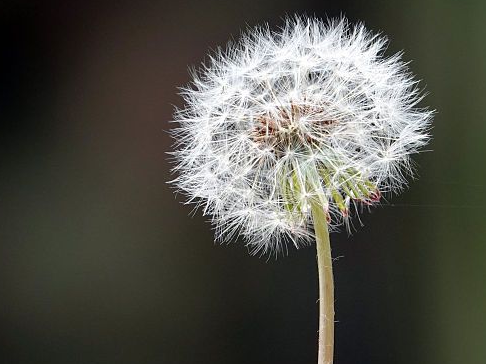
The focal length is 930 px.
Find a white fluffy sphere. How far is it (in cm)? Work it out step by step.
Pixel: (295, 131)
Opposite edges: (173, 184), (411, 76)
Span in pixels = √((411 − 173)² + (184 − 76)²) = 261 px
Physical span ≈ 4.5 cm
Depth = focal length × physical span / span in pixels = 930 × 4.5 / 261 = 16.0 cm
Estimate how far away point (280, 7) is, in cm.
22.3
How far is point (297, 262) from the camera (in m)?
0.227
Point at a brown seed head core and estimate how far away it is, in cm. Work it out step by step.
Pixel: (292, 127)
Opposite edges: (249, 134), (335, 120)
Span in pixels = √((335 − 249)² + (134 − 120)²) = 87 px
Physical span ≈ 1.4 cm
Depth = focal length × physical span / span in pixels = 930 × 1.4 / 87 = 15.0 cm
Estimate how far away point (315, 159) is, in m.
0.148
